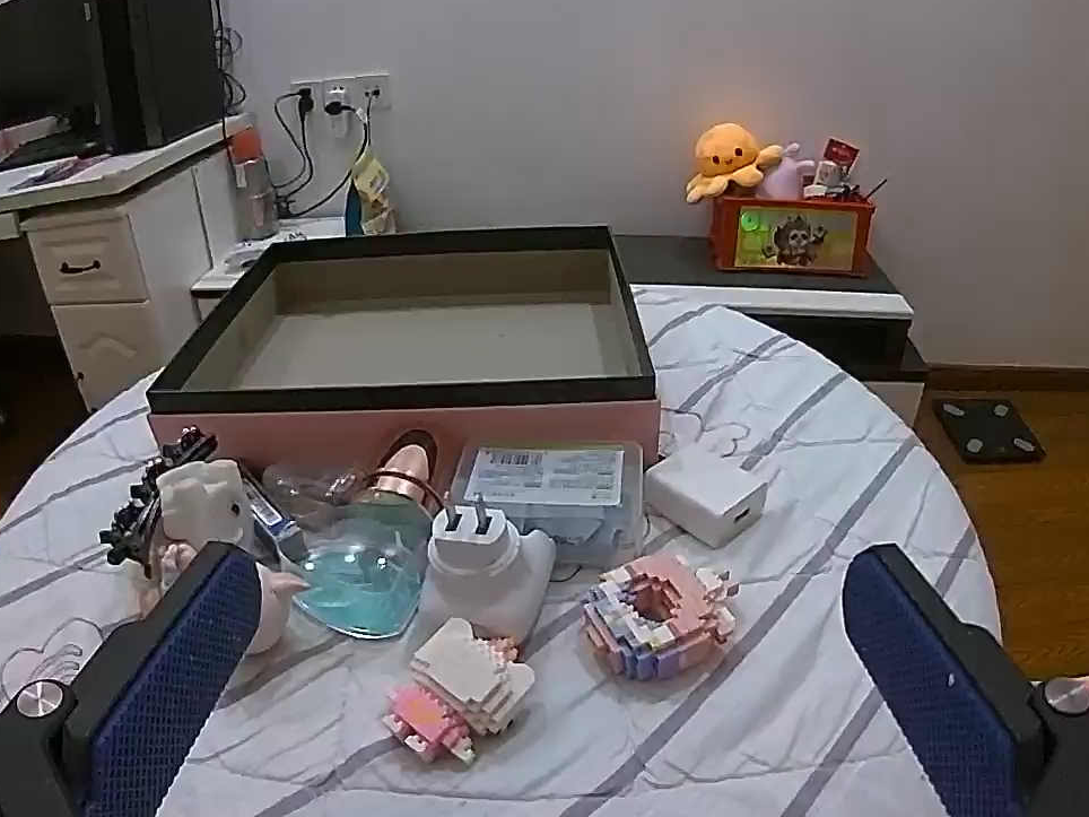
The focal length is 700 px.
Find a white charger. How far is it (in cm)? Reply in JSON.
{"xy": [696, 488], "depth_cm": 32.6}
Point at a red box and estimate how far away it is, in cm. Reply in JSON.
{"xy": [816, 234], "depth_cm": 133.7}
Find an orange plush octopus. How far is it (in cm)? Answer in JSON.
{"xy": [728, 151], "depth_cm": 132.5}
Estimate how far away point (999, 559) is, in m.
1.142
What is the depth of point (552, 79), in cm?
145.1
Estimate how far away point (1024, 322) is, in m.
1.583
